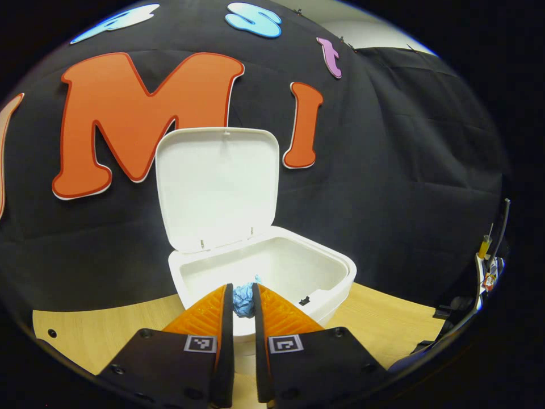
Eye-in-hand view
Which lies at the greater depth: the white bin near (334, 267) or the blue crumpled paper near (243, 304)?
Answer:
the white bin
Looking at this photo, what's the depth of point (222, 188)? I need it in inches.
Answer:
10.3 in
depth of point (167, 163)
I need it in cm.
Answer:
19.6 cm
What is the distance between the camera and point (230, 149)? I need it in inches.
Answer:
9.9 in
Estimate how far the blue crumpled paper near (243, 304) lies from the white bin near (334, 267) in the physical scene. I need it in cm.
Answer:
16.9 cm
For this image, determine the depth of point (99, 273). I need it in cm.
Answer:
22.6 cm
